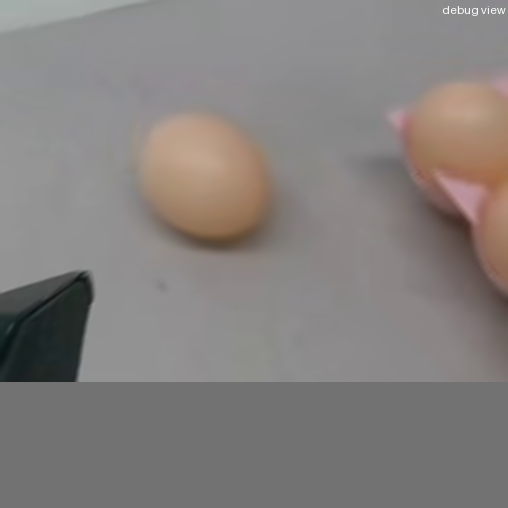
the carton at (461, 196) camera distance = 209 mm
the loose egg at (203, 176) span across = 42 mm
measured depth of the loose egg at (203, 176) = 208 mm
